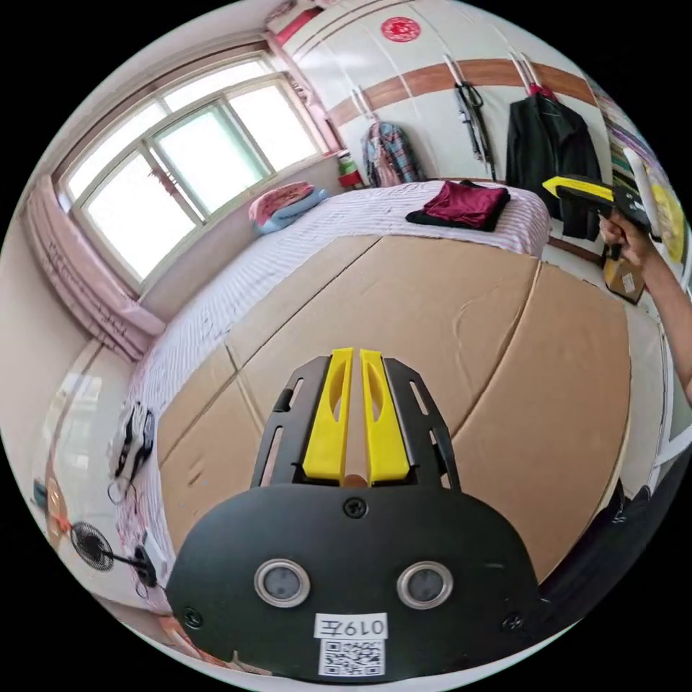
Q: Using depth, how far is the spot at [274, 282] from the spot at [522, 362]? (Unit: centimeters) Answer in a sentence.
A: A string stretched from the spot at [274, 282] to the spot at [522, 362] would measure 98 cm.
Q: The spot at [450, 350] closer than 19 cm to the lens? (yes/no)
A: no
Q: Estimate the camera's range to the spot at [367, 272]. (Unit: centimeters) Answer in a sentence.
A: In camera coordinates, the spot at [367, 272] has a depth of 60 cm.
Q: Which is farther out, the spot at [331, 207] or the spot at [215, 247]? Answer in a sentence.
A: Of the spot at [331, 207] and the spot at [215, 247], the camera is farther from the spot at [215, 247].
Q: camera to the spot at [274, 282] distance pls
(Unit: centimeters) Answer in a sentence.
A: Seen from the camera, the spot at [274, 282] lies at a depth of 91 cm.
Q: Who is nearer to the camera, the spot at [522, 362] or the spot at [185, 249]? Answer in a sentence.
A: Looking at the spot at [522, 362] and the spot at [185, 249], the camera sits closer to the spot at [522, 362].
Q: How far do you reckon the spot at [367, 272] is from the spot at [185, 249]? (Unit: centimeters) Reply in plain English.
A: Straight-line distance, the spot at [367, 272] to the spot at [185, 249]: 220 cm.
